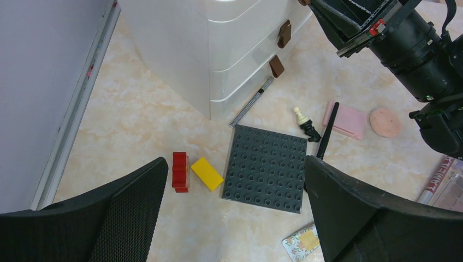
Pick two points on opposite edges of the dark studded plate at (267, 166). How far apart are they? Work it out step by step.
Real span ≈ 12.6 cm
Opposite edges: (260, 206), (275, 132)
Span in the image = √((275 − 260)² + (206 − 132)²) = 76 px
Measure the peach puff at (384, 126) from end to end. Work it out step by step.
Real span ≈ 5.9 cm
Opposite edges: (384, 107), (384, 137)
Span in the image = 137 − 107 = 30 px
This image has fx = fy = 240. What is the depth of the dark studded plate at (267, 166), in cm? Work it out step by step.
Depth = focal length × real span / span in the image = 240 × 12.6 / 76 = 39.8 cm
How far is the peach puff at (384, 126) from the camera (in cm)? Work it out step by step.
Depth = focal length × real span / span in the image = 240 × 5.9 / 30 = 47.2 cm
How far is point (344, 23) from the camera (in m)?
0.259
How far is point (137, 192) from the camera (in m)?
0.103
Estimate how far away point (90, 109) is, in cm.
40.5
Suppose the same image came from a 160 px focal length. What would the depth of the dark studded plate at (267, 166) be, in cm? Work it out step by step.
Depth = focal length × real span / span in the image = 160 × 12.6 / 76 = 26.5 cm
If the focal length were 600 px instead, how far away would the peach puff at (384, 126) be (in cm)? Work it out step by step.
Depth = focal length × real span / span in the image = 600 × 5.9 / 30 = 118.0 cm
